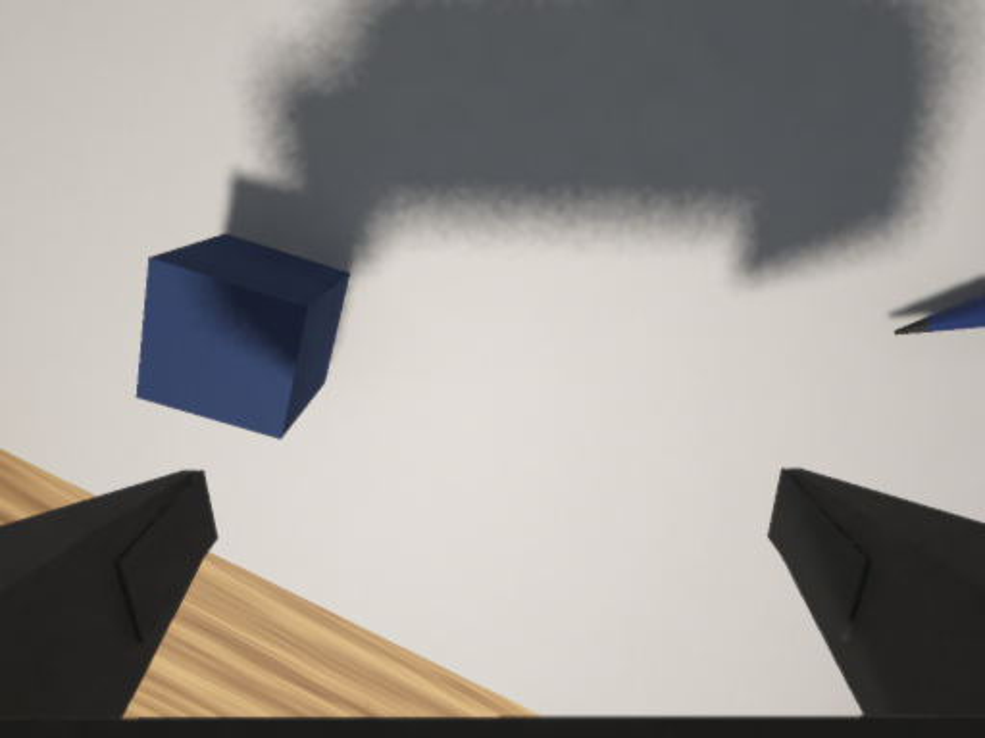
How far in front of the tool tip does the block sit along the gripper's axis, ignoring sideways offset (mm)?
=> Approx. 41 mm
How much more forward travel do the fingers need to be level with the surface at (x=980, y=177) (mm)?
=> Approx. 72 mm
Robot, is the surface at (x=328, y=629) under 70 mm from your finger tips?
=> Nope
How far ahead along the tool axis is the surface at (x=670, y=143) from the TCP (mm)?
=> Approx. 75 mm
Is the block on the gripper's right or left side?
=> Left
How much should the hand move in the plane normal to the approach direction to point right at the surface at (x=670, y=143) (mm)?
=> 49 mm right, then 67 mm up
